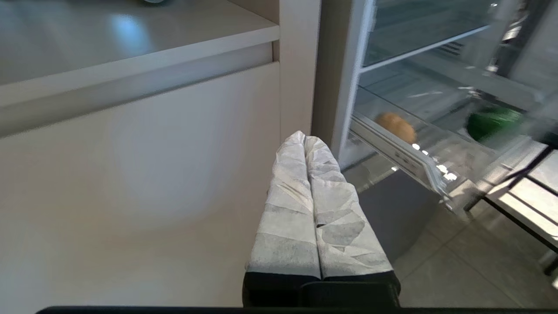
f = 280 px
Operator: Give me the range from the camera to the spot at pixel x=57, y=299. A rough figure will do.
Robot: 44 cm.
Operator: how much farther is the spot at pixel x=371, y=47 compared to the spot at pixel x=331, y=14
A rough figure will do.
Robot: 10 cm.
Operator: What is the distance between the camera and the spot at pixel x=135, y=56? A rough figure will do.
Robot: 30 cm.
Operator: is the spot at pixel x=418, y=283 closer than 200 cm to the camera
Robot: Yes.
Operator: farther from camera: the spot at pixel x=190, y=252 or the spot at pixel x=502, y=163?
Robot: The spot at pixel x=190, y=252.
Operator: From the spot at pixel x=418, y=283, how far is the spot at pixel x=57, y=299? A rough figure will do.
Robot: 130 cm.
